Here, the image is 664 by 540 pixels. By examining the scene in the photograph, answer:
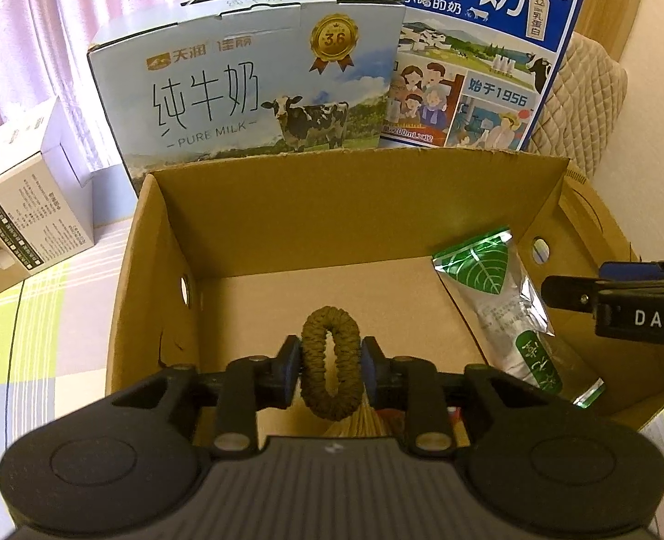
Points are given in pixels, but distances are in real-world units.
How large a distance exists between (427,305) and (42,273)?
0.407 metres

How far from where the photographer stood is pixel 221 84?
0.240 meters

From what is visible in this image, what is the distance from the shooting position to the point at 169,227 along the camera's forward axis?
0.209m

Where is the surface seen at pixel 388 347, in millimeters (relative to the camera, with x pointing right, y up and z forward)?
(45, -63, 270)

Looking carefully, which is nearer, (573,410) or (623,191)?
(573,410)

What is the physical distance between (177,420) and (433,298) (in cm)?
26.1

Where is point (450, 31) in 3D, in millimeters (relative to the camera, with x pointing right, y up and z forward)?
(128, 257, 289)

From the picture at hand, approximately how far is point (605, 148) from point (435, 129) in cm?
59.1

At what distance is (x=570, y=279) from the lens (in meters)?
0.152

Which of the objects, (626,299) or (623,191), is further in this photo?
(623,191)

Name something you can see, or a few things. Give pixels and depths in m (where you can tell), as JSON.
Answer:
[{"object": "brown braided ring", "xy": [331, 362]}, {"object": "small white box", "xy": [26, 226]}, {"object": "open cardboard box", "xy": [270, 217], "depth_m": 0.240}]

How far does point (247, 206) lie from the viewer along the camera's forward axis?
227mm

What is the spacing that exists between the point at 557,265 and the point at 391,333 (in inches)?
6.79

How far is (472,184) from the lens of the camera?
24.5cm

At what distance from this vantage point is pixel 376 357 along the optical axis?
0.368 ft

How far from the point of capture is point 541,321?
27.2 centimetres

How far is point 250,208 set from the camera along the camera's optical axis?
0.749ft
